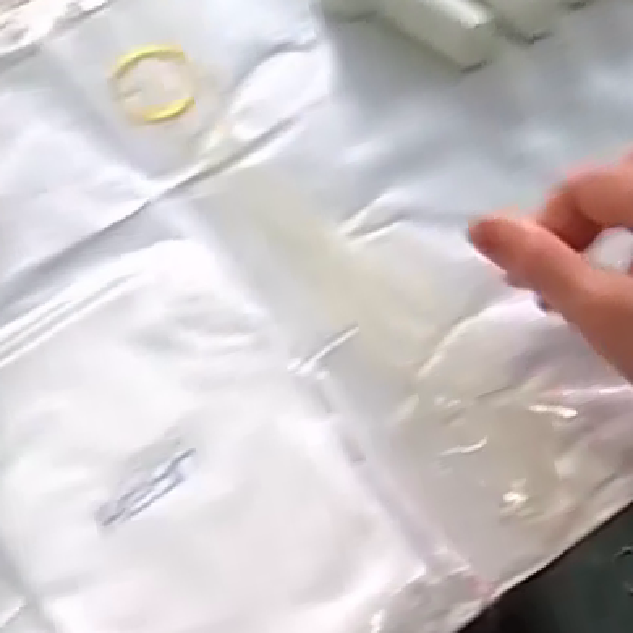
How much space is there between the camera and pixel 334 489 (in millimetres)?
431

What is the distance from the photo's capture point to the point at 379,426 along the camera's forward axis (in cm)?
44.7

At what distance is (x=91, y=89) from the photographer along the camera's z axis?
563 millimetres

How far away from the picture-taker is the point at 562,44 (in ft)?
1.818

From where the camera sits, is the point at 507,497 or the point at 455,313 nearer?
the point at 507,497

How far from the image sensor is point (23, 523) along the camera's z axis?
0.435 m

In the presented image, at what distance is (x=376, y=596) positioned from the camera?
0.406m

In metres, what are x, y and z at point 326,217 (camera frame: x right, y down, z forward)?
(0.005, -0.047, 0.508)

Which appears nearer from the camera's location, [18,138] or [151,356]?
[151,356]

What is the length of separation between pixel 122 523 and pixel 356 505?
0.097 metres

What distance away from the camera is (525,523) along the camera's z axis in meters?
0.421

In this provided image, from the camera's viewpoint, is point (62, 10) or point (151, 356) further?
point (62, 10)

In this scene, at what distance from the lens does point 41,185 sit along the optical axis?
52.9 centimetres

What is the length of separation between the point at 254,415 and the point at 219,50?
0.215 m

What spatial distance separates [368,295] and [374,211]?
4.9 centimetres

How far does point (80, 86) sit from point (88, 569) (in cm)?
26.4

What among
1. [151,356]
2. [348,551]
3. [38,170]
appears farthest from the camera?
[38,170]

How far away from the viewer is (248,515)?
1.410ft

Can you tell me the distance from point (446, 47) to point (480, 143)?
0.054 metres

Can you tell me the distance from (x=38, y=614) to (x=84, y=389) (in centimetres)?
10.0

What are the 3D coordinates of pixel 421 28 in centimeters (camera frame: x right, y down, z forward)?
(5.5, -14.9, 54.5)

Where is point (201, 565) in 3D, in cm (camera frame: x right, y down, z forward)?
(-4.6, 10.0, 42.1)

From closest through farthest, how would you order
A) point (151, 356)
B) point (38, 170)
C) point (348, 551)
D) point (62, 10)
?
point (348, 551)
point (151, 356)
point (38, 170)
point (62, 10)
